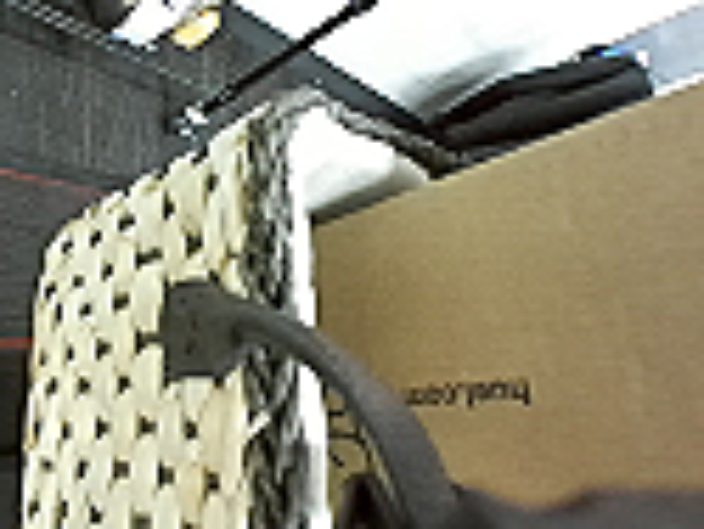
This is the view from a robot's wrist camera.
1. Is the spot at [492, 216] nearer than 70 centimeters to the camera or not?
yes
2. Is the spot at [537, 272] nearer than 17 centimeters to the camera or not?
no
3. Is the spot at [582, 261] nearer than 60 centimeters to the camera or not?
yes
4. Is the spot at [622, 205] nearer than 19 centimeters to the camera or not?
no
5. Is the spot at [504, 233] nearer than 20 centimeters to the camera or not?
no
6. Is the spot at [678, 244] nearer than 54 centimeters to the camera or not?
yes
